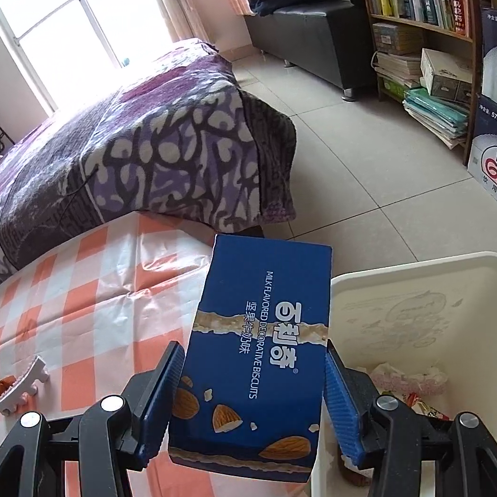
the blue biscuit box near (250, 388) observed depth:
10 centimetres
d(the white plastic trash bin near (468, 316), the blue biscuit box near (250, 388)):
31 centimetres
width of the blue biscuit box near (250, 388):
5 centimetres
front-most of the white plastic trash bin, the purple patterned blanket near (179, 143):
The white plastic trash bin
